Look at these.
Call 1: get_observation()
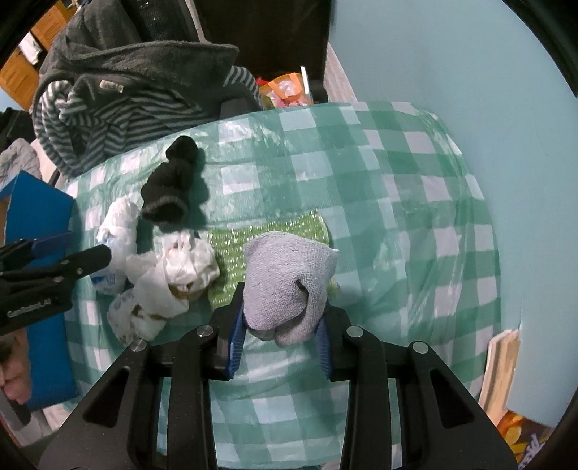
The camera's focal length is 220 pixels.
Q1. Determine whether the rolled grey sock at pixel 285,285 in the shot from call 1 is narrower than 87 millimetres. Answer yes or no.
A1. Yes

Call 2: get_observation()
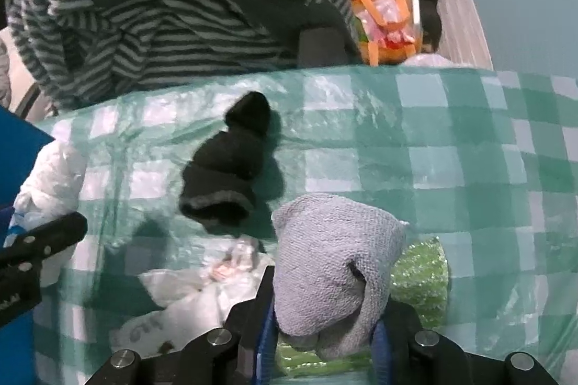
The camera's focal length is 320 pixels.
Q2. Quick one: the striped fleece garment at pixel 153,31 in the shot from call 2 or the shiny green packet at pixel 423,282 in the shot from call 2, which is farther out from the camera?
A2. The striped fleece garment

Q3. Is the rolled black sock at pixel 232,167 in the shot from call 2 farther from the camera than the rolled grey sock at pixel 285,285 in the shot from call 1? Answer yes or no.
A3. Yes

